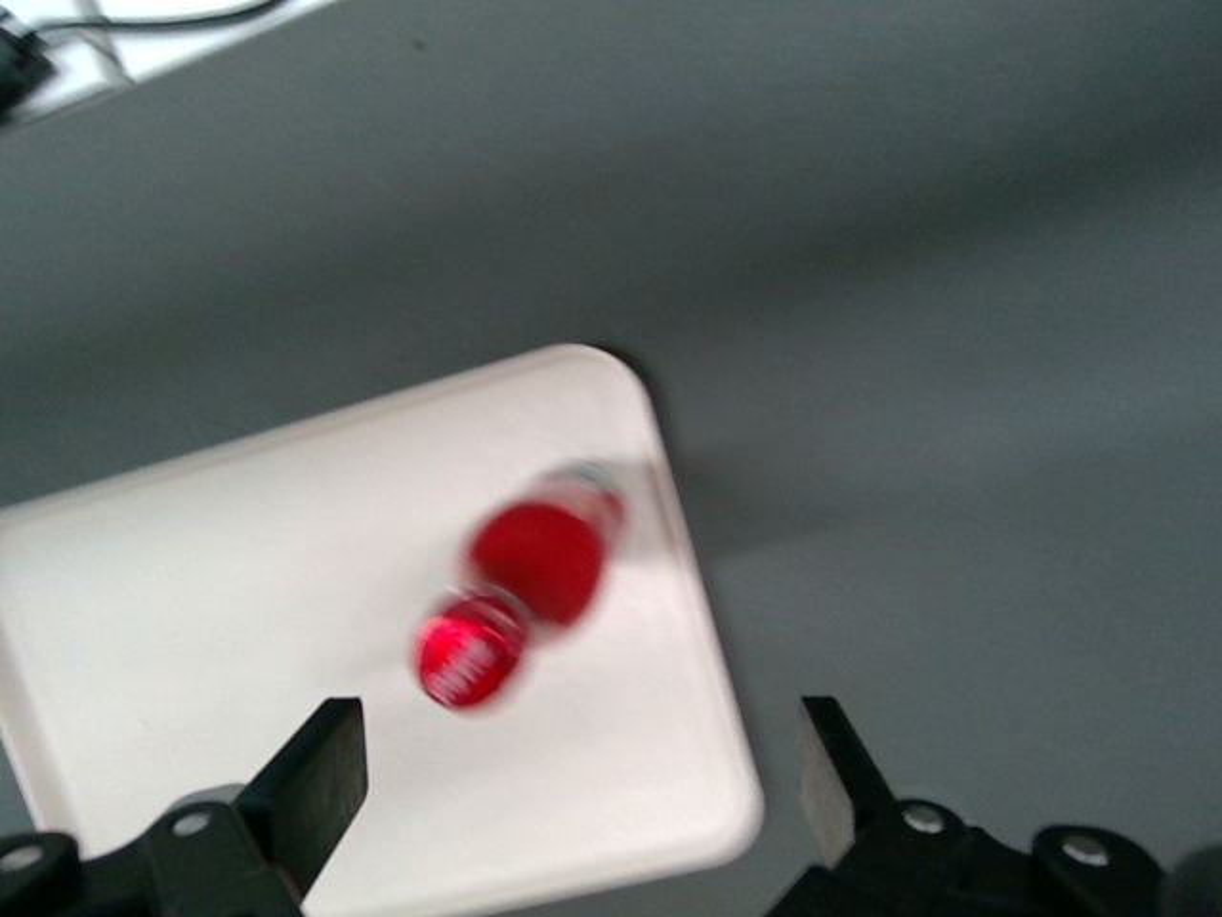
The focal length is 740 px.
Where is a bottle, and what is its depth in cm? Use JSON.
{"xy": [531, 562], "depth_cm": 23.8}
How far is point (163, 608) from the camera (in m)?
0.371
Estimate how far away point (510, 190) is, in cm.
34.0
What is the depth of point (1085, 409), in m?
0.340
